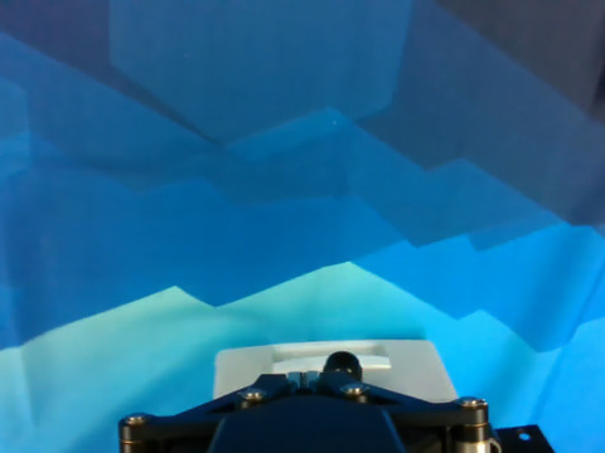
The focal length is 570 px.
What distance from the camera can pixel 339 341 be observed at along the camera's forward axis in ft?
1.44

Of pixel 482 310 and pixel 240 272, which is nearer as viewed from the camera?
pixel 240 272

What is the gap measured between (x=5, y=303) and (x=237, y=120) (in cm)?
21.3

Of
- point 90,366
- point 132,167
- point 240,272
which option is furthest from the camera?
point 90,366

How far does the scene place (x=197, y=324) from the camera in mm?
424

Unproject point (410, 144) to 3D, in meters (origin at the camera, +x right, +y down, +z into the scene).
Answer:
(0.070, -0.054, 0.370)

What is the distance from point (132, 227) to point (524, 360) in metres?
0.32

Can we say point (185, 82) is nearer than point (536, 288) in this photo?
Yes

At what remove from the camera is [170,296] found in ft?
1.35

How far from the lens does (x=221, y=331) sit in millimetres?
428

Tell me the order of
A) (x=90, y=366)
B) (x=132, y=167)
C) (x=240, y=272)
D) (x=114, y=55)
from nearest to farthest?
1. (x=114, y=55)
2. (x=132, y=167)
3. (x=240, y=272)
4. (x=90, y=366)

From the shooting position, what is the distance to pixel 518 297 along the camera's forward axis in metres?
0.43

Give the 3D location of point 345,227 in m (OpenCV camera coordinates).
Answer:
(0.030, 0.000, 0.395)

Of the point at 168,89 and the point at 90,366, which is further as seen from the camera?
the point at 90,366

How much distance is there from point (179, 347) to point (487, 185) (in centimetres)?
25.4

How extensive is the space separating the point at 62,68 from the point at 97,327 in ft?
0.61

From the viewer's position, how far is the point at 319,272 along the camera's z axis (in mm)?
411

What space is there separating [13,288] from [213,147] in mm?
176

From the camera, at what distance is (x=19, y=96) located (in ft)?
1.12

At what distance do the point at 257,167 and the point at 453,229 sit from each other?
0.14 meters

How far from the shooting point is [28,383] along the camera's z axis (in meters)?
0.44

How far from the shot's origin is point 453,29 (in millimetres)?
339

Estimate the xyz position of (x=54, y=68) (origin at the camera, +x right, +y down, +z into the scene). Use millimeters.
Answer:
(-144, -92, 335)
